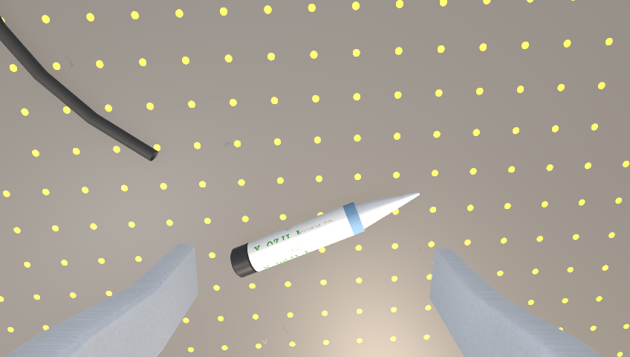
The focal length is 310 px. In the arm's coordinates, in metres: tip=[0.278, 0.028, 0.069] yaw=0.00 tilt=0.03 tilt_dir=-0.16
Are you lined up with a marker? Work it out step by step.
Marker: at (312, 234)
Going straight down, the gripper lands at: (313, 243)
Error right in the image: about 0.000 m
Error up in the image: about 0.004 m
Image right, in the arm's axes = (cos(yaw), sin(yaw)) = (cos(0.00), sin(0.00)) = (1.000, 0.000)
Image up, in the arm's axes = (-sin(yaw), cos(yaw)) = (0.000, 1.000)
Move = error right * image right + error up * image up = 0.000 * (1.000, 0.000) + 0.004 * (0.000, 1.000) = (0.000, 0.004) m
Goal = tip + move = (0.278, 0.028) + (0.000, 0.004) = (0.278, 0.032) m
Distance to move = sqrt(0.000^2 + 0.004^2) = 0.004 m
Lined up (within 0.02 m)? 0.004 < 0.02, so yes
